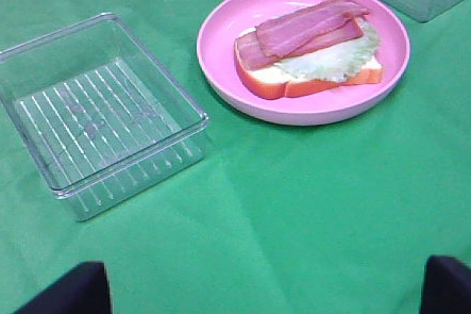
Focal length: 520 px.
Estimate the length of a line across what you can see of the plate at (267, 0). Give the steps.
True size ~ 20.7 cm
Opposite edges: (197, 52), (409, 52)
Size in pixels = 409 - 197 = 212 px
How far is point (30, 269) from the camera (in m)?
0.399
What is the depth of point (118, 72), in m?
0.543
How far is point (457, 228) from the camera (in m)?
0.417
